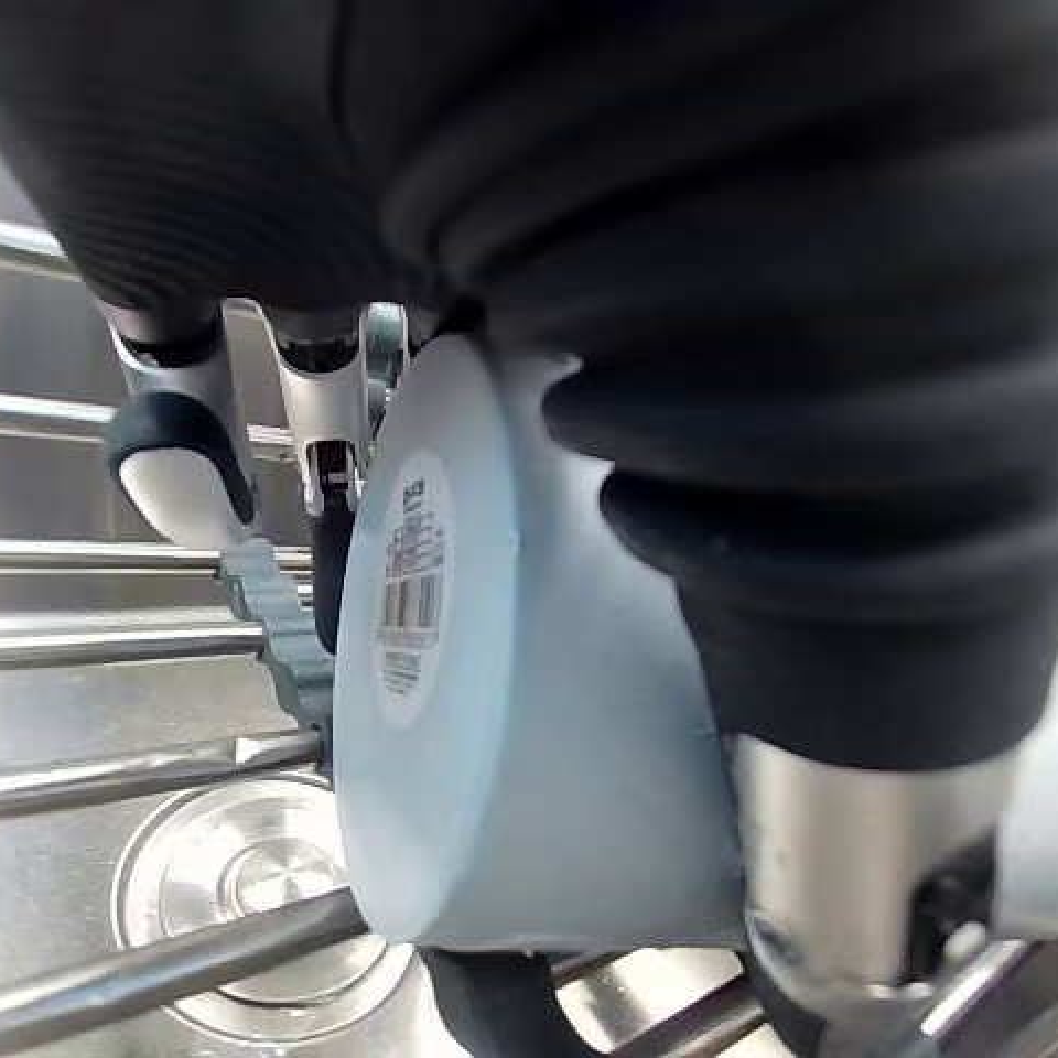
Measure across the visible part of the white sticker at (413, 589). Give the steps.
True span ≈ 3.7 cm
Endpoints: (402, 726), (426, 451)
Apparent span = √((426 - 402)² + (726 - 451)²) = 276 px
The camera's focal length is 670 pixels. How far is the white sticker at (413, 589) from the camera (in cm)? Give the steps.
Depth = focal length · true span / apparent span = 670 · 3.7 / 276 = 9.0 cm
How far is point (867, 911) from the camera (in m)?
0.07
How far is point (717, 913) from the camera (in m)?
0.08
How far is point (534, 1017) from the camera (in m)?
0.09
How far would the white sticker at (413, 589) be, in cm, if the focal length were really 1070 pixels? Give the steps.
Depth = focal length · true span / apparent span = 1070 · 3.7 / 276 = 14.3 cm
